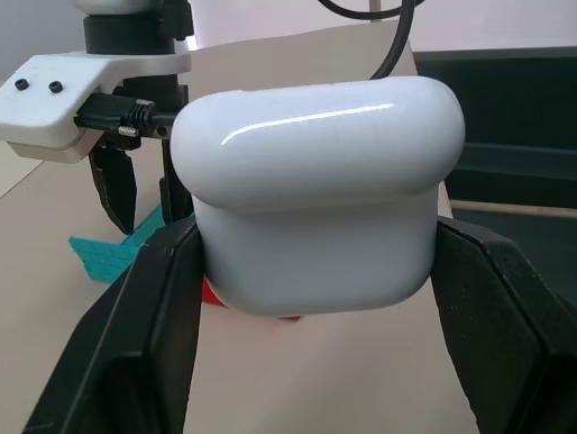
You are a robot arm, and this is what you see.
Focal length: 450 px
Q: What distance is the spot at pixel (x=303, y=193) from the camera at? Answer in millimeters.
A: 75 mm
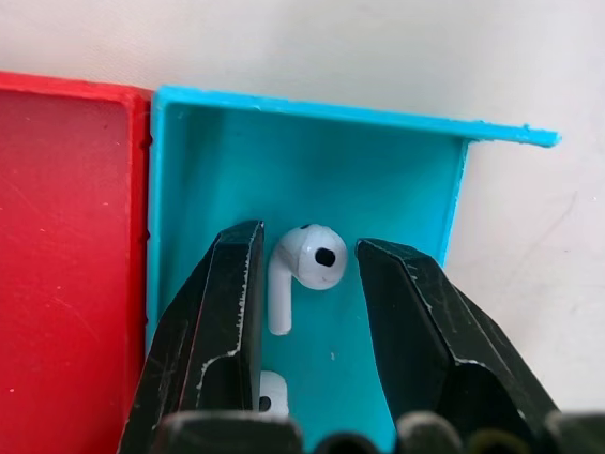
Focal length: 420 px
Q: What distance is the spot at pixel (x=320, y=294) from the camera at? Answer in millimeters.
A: 108 mm
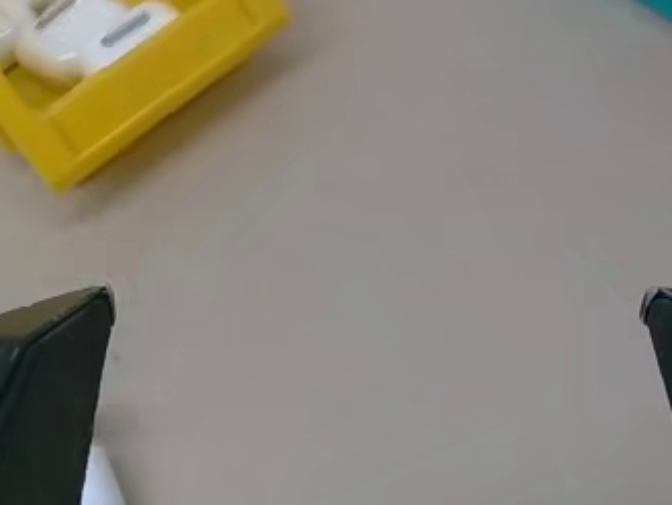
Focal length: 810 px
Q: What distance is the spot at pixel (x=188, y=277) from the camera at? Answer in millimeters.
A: 282 mm
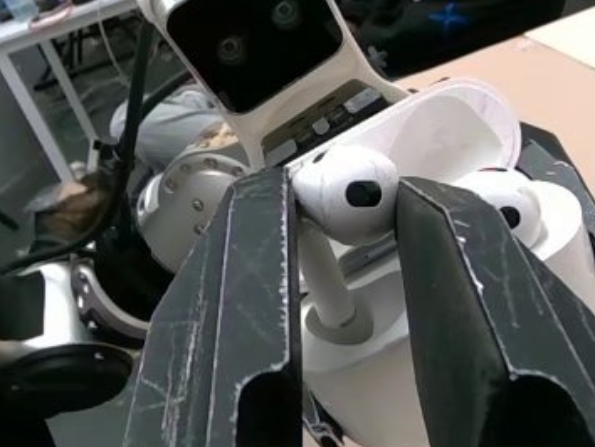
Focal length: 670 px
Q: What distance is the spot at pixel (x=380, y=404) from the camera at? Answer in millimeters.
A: 126 mm
